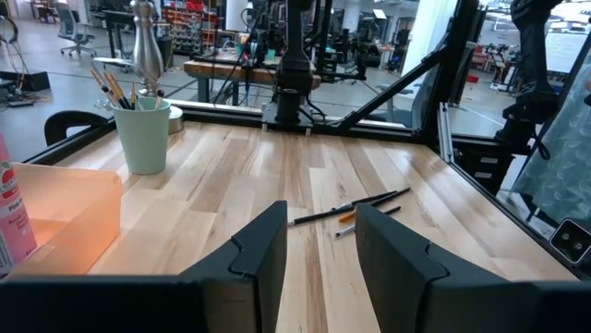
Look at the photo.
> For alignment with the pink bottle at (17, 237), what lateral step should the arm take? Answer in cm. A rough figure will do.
The lateral shift required before the jaws line up with the pink bottle at (17, 237) is 26 cm left.
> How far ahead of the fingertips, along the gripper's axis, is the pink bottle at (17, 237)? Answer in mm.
Looking down the gripper's axis, the fingertips are behind the pink bottle at (17, 237) by 127 mm.
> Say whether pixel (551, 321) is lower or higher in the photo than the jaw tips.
In the photo, pixel (551, 321) appears lower than the jaw tips.
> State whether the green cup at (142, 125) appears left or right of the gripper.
Relative to the end effector, the green cup at (142, 125) falls on the left.
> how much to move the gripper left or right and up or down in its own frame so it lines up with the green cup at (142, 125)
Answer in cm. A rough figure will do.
The in-plane displacement from the gripper axis to the green cup at (142, 125) amounts to 24 cm left and 3 cm down.
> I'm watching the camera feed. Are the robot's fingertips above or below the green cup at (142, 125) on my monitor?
The robot's fingertips appear below the green cup at (142, 125) in the image.
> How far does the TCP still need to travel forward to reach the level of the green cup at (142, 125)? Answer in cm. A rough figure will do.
In the gripper's forward direction, the gap from the tips to the green cup at (142, 125) measures 33 cm.
